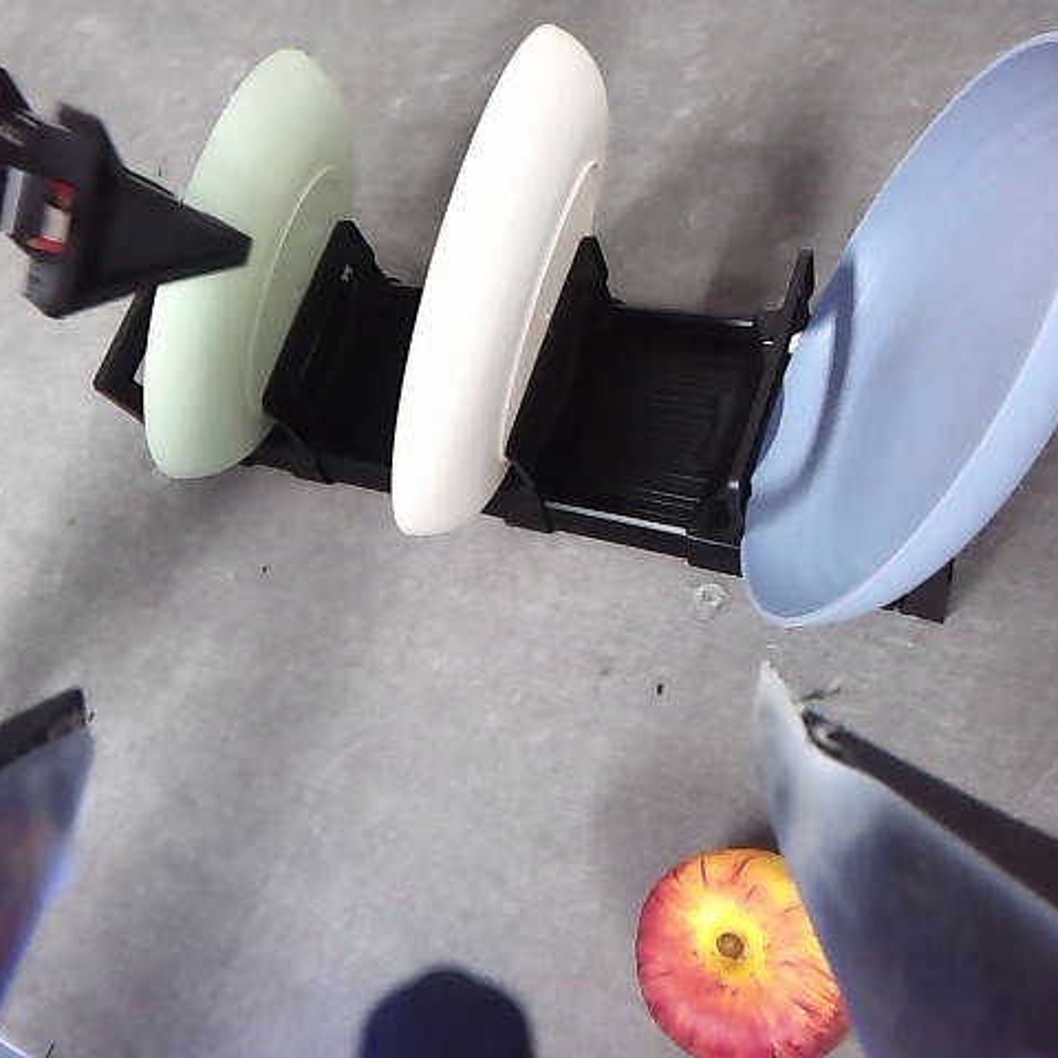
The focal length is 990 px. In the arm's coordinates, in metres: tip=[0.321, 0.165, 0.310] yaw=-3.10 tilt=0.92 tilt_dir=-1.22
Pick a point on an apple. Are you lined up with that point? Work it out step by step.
Apple: at (735, 955)
Spot straight below the gripper: (688, 918)
Gap right in the image ≈ 0.013 m
Gap up in the image ≈ -0.012 m
Image right, in the arm's axes = (cos(yaw), sin(yaw)) = (cos(-3.10), sin(-3.10)) = (-0.999, -0.042)
Image up, in the arm's axes = (-sin(yaw), cos(yaw)) = (0.042, -0.999)
Move = gap right · image right + gap up · image up = 0.013 · (-0.999, -0.042) + (-0.012) · (0.042, -0.999) = (-0.013, 0.011) m
Goal = tip + move = (0.321, 0.165) + (-0.013, 0.011) = (0.308, 0.176) m
Distance to move = √((-0.013)² + 0.011²) = 0.017 m
Lined up (within 0.02 m)? 0.017 < 0.02, so yes
